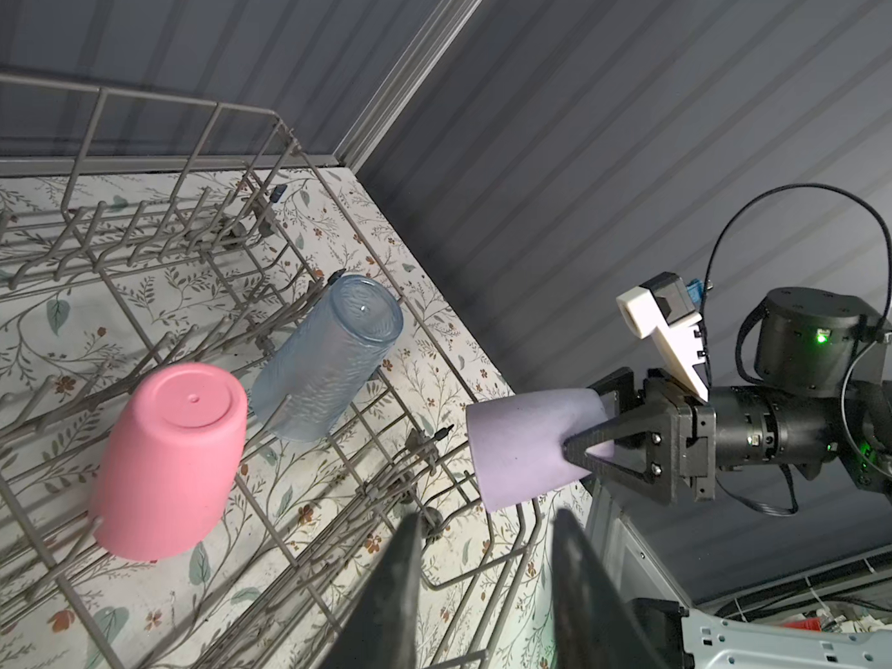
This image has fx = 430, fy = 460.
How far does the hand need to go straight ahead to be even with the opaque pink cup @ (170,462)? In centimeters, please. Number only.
11.7
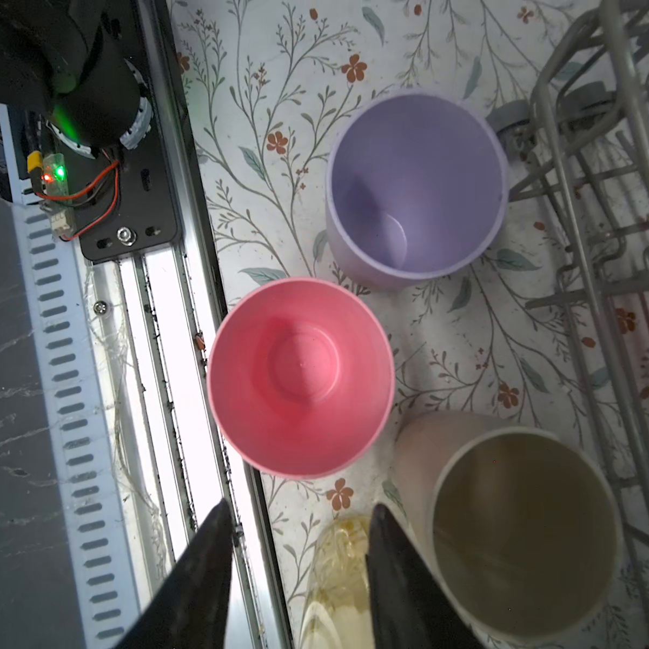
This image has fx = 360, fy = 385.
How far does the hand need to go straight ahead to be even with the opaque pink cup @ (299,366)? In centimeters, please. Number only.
15.0
